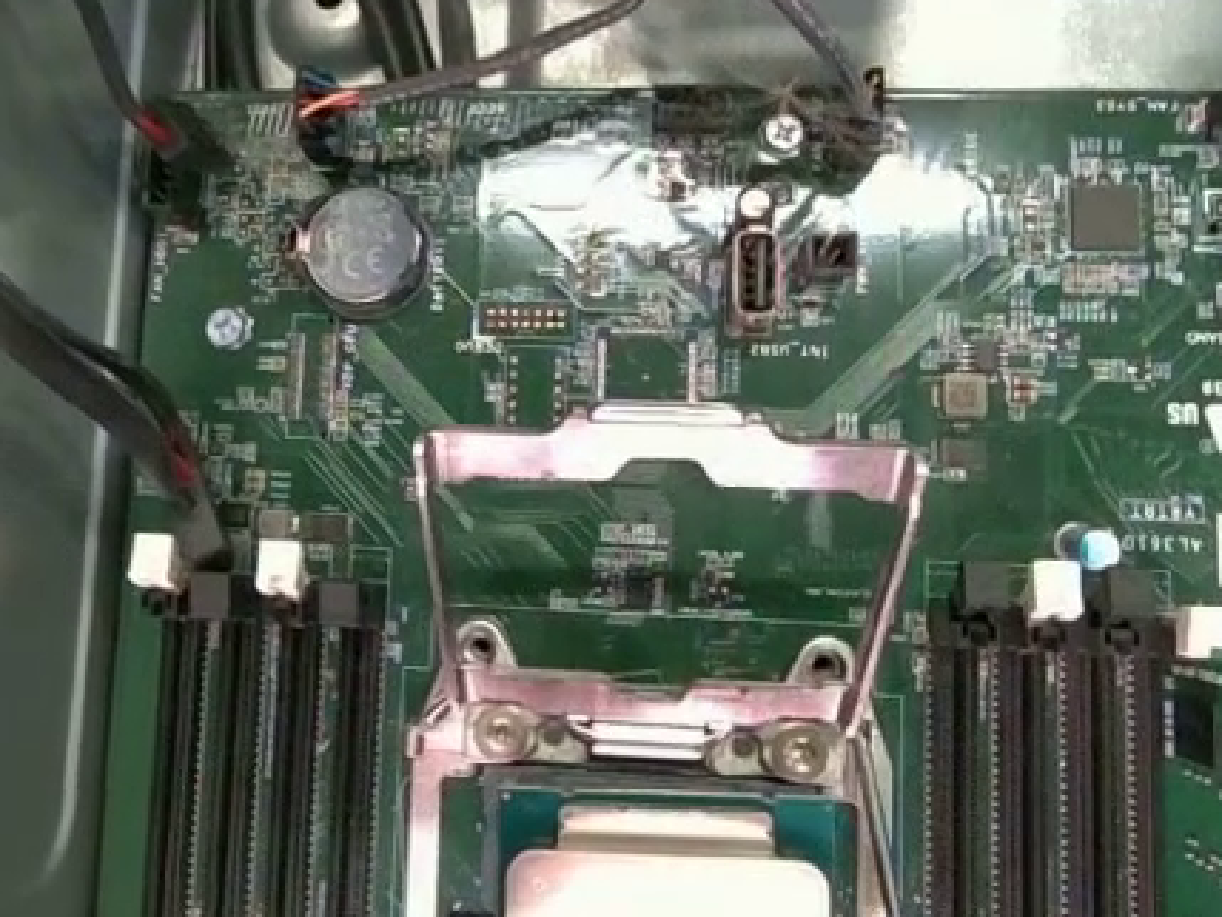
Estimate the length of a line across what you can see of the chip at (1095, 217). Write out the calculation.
Physical size ≈ 1.1 cm
Edge pixels: (1069, 217), (1140, 217)
Size in the image = 1140 - 1069 = 71 px
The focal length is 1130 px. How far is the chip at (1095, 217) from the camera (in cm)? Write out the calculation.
Depth = focal length × physical size / size in the image = 1130 × 1.1 / 71 = 17.5 cm
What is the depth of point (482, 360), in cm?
19.2
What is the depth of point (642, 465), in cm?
18.4
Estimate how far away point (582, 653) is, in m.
0.183
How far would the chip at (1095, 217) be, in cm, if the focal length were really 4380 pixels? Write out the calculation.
Depth = focal length × physical size / size in the image = 4380 × 1.1 / 71 = 67.9 cm
